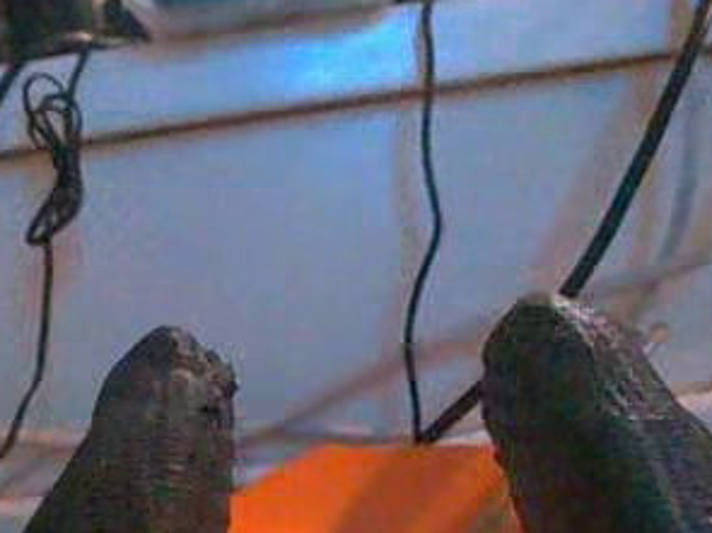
* **pixel (61, 312) camera depth:** 16.9in.
* **depth at pixel (356, 495):** 14.2in.
* **3D dist pixel (397, 95) to pixel (18, 319):** 7.7in.
* **point-to-point distance pixel (187, 3)–pixel (356, 495):** 7.9in.
